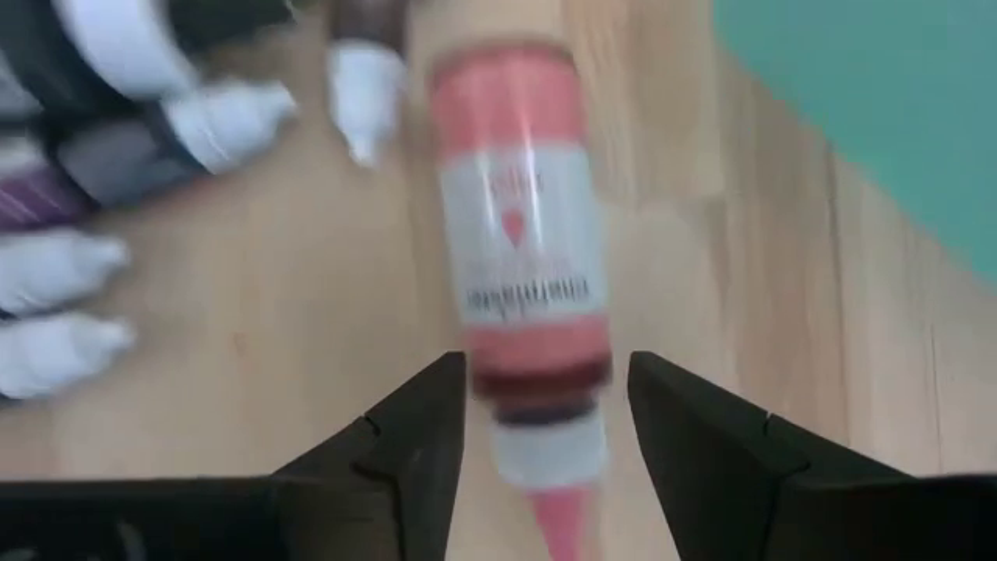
Q1. If the picture were mirrored horizontally, on which side of the white cap at <226, 119> would the pink bottle at <524, 232> show up, right or left?
A1. left

Q2. If the white cap at <226, 119> had to be moved to sit on the centre marker, should it go right or left?
A2. right

Q3. Viewed upside down, would the white cap at <226, 119> look higher in the photo than the pink bottle at <524, 232>?
A3. no

